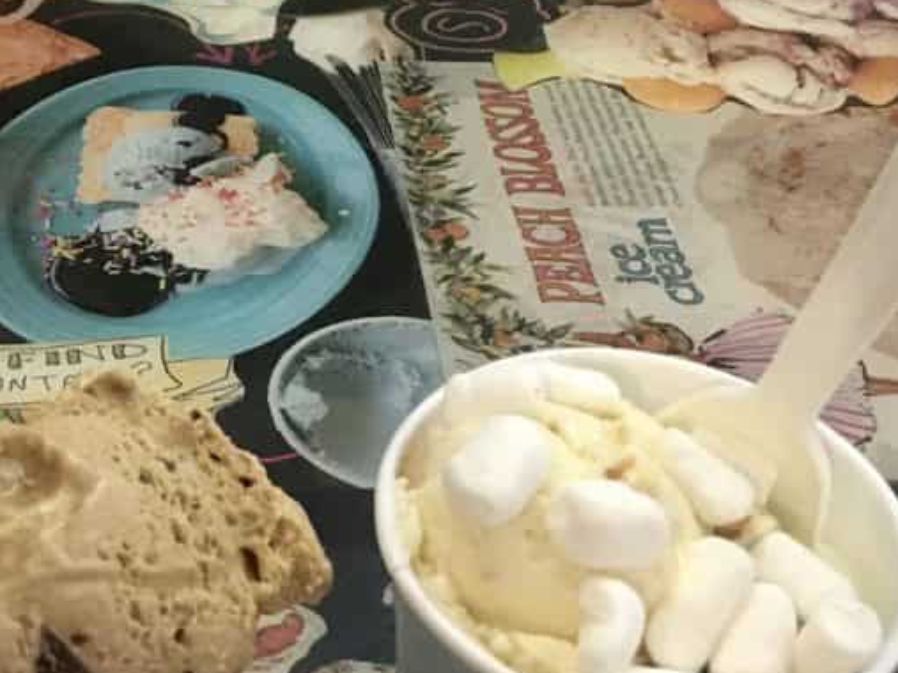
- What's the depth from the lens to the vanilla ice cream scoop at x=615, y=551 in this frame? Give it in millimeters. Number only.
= 335
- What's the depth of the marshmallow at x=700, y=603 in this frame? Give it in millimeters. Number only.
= 340
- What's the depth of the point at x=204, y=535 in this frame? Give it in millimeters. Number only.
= 345
